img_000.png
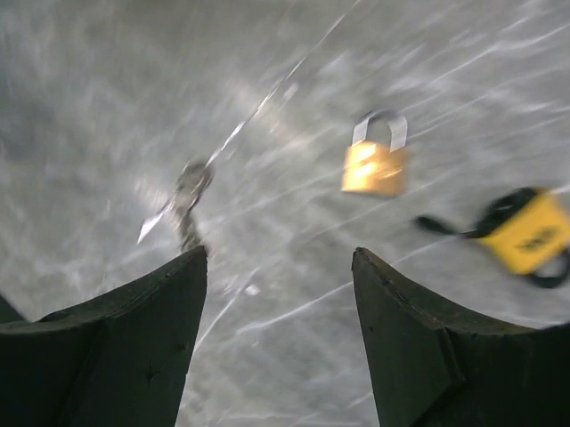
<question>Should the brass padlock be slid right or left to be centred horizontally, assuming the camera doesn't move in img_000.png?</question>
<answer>Left.</answer>
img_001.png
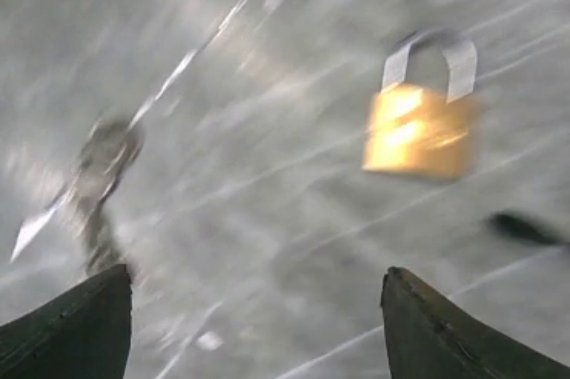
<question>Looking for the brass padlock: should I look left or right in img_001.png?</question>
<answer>Right.</answer>
